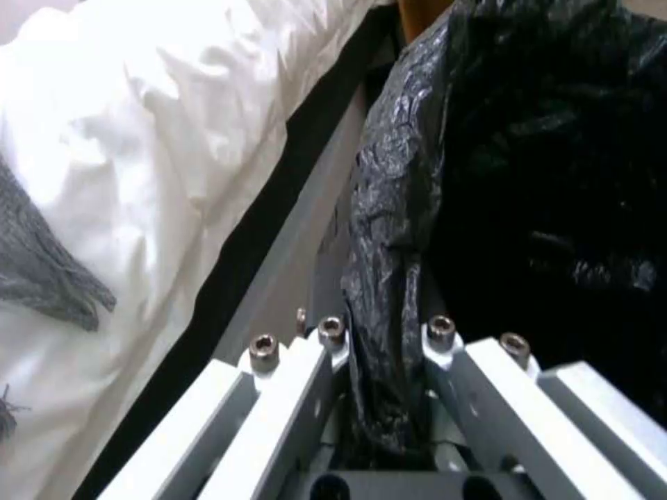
Is point (x=127, y=337) nearer to the camera than point (x=35, y=164), or the other way round?

point (x=35, y=164)

Can you tell me which is farther away, point (x=261, y=471) or point (x=324, y=132)?

point (x=324, y=132)

distance camera point (x=321, y=34)
Answer in millimetres.

720

Depth of point (x=389, y=191) from the viewer? Answer in millimetres.

104

